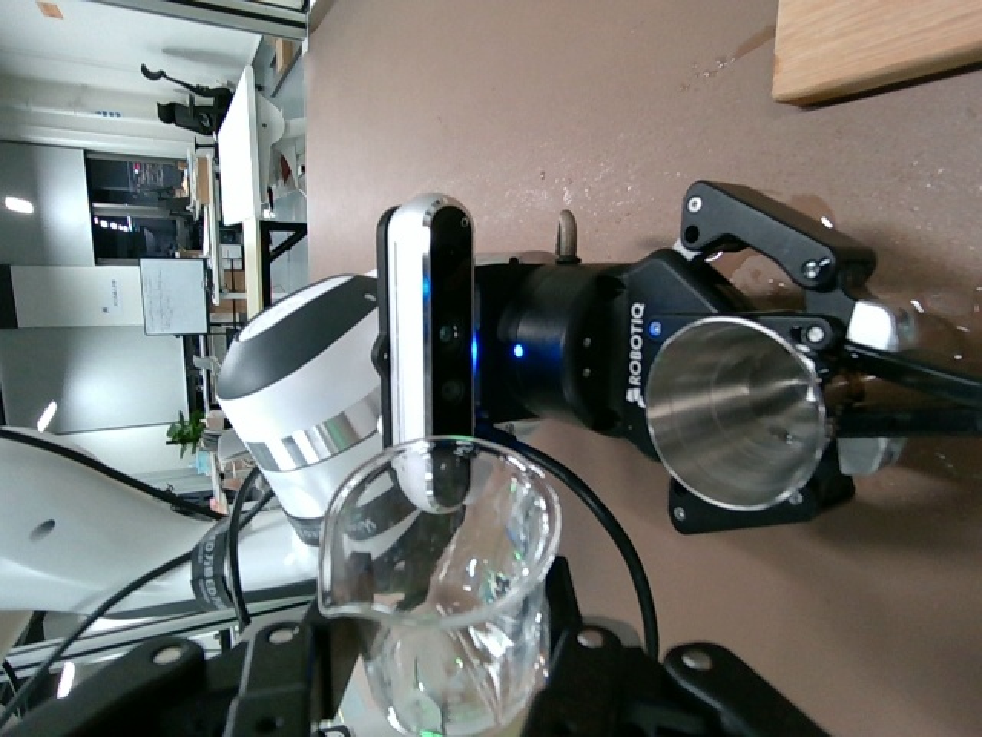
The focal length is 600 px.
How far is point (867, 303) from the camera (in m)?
0.152
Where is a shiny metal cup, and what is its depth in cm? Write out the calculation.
Pixel: (734, 403)
Endpoints: (650, 371), (820, 456)
Apparent size = sqrt((820 - 650)^2 + (456 - 371)^2) = 190 px
Physical size: about 5.0 cm
Depth = focal length * physical size / apparent size = 600 * 5.0 / 190 = 15.8 cm
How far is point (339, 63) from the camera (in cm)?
93.5
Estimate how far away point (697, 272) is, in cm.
20.0
